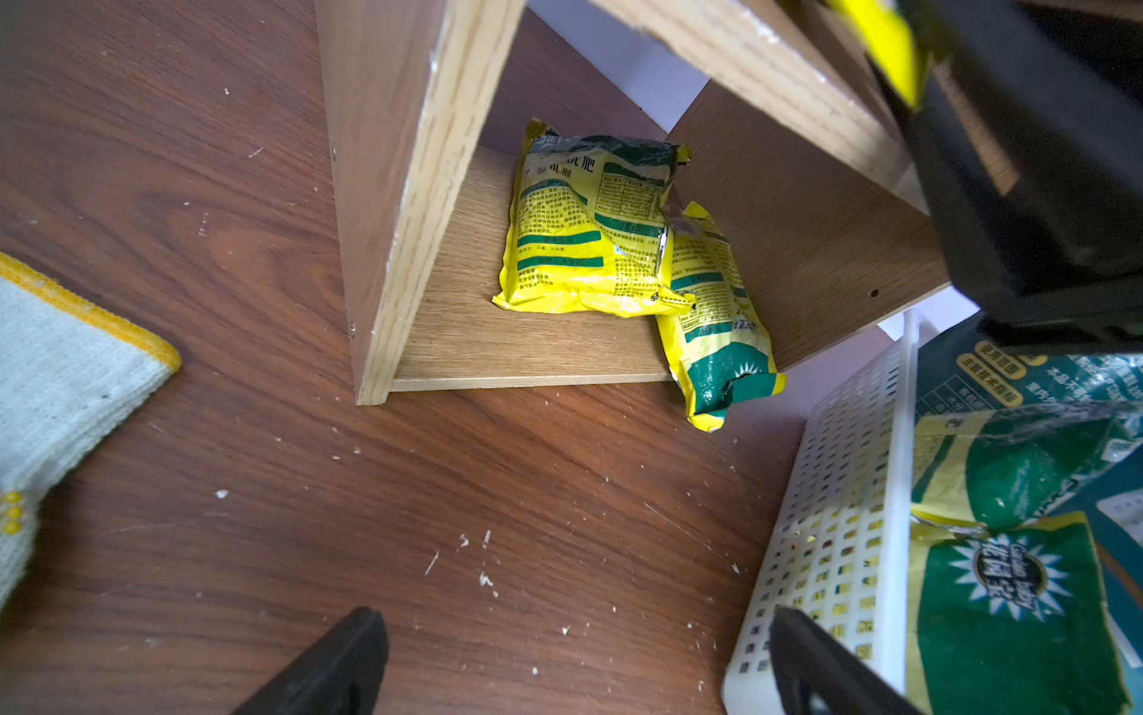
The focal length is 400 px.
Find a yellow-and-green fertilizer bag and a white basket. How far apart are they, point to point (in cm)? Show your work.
Yellow-and-green fertilizer bag: pixel (589, 234), depth ~ 21.8 cm
White basket: pixel (835, 567), depth ~ 19.3 cm
Offset in the image plane ~ 19.7 cm
Depth offset = 21.8 - 19.3 = 2.5 cm
Total distance = sqrt(offset in the image plane**2 + depth offset**2) = sqrt(19.7**2 + 2.5**2) = 19.9 cm
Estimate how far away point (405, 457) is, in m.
0.181
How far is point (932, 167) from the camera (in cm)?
10.9
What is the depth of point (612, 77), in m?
0.437
